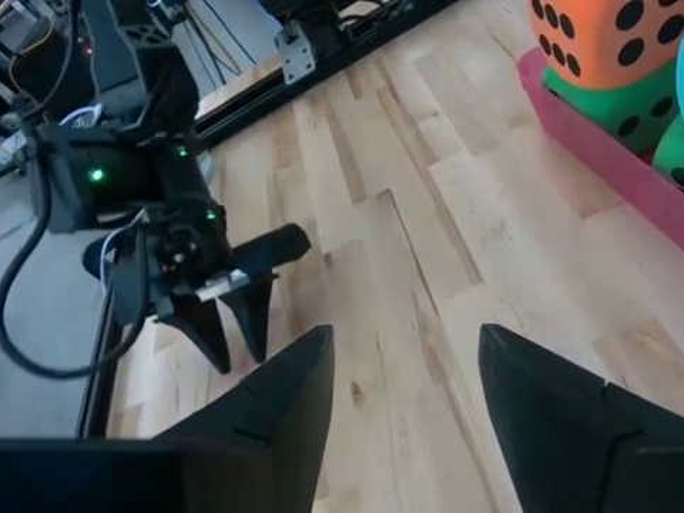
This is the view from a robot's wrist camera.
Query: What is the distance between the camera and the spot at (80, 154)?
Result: Roughly 33.2 cm.
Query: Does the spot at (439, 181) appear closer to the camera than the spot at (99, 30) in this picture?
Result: No.
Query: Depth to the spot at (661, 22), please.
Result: Roughly 26.6 cm.
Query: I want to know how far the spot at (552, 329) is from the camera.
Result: Roughly 31.6 cm.
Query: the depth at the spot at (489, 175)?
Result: Roughly 42.3 cm.
